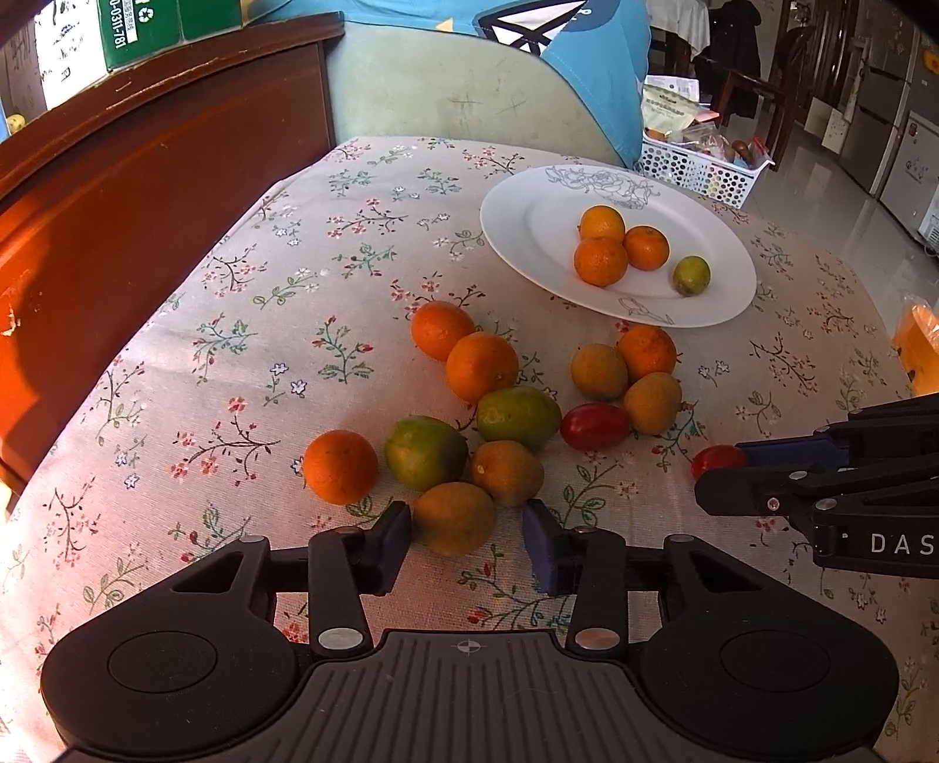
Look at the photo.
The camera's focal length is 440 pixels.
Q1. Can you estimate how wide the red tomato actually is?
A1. 2.1 centimetres

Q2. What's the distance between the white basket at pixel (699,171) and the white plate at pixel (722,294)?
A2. 108.2 centimetres

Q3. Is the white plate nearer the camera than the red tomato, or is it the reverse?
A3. the red tomato

